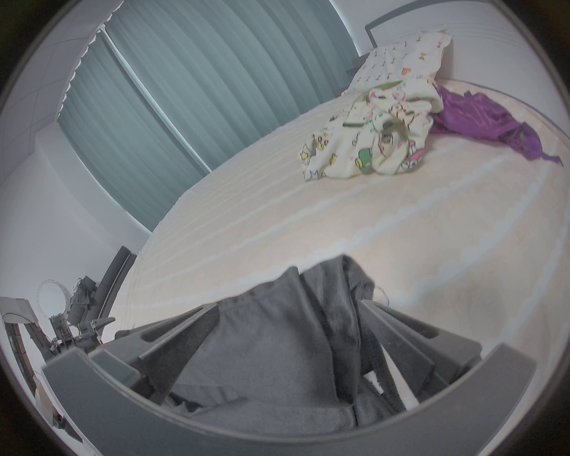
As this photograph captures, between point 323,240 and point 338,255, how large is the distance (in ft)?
0.093

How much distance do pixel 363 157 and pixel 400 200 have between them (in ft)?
0.272

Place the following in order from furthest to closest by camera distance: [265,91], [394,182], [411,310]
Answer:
[265,91]
[394,182]
[411,310]

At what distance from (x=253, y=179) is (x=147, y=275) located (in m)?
0.528

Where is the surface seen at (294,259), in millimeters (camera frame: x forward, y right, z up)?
(184, 11, -38)

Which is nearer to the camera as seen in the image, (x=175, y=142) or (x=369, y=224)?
(x=369, y=224)

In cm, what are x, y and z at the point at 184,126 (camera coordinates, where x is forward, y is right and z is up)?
(114.1, -95.6, 96.7)

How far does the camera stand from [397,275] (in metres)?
0.114

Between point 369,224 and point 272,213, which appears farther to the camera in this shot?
point 272,213

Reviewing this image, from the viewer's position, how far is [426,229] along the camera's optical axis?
0.121 metres

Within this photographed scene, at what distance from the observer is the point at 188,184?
1.564 meters

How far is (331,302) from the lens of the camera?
119 mm

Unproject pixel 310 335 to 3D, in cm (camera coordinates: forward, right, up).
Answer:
(10.4, 2.0, -8.3)

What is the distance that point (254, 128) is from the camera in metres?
1.260

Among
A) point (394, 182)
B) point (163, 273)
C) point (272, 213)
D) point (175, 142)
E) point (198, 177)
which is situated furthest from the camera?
point (198, 177)

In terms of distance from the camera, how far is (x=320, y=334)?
3.98 inches

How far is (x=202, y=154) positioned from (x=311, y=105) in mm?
1154

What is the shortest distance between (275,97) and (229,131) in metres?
0.514

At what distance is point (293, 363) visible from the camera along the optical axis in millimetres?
91

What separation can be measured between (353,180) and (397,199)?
0.257 feet

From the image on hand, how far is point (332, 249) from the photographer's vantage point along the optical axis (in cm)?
16.7

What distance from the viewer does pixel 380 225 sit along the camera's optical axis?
0.503 feet

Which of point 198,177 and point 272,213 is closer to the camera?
point 272,213
